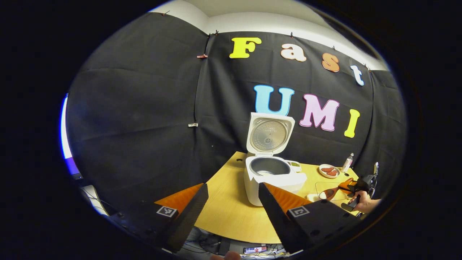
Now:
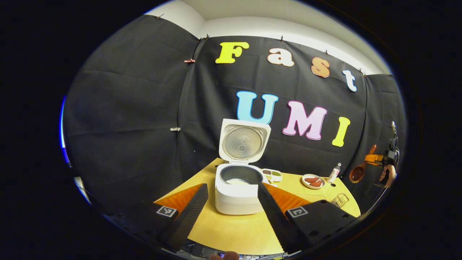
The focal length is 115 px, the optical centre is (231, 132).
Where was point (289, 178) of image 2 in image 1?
[307, 168]
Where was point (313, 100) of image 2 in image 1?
[325, 93]
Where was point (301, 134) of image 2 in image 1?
[316, 126]
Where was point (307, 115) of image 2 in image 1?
[321, 108]
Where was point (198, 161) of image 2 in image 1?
[216, 156]
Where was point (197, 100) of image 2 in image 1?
[213, 95]
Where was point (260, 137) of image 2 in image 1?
[285, 129]
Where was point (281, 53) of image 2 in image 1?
[293, 49]
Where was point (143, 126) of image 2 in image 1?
[161, 124]
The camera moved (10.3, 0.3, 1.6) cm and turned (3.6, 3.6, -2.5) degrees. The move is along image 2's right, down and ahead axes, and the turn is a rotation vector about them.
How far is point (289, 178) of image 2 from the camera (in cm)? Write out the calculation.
In image 1: (307, 168)
Lens distortion: too large to triangulate
Estimated depth ≈ 72.3 cm
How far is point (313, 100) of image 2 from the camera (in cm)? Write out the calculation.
In image 1: (325, 93)
Lens distortion: too large to triangulate
Estimated depth ≈ 71.0 cm
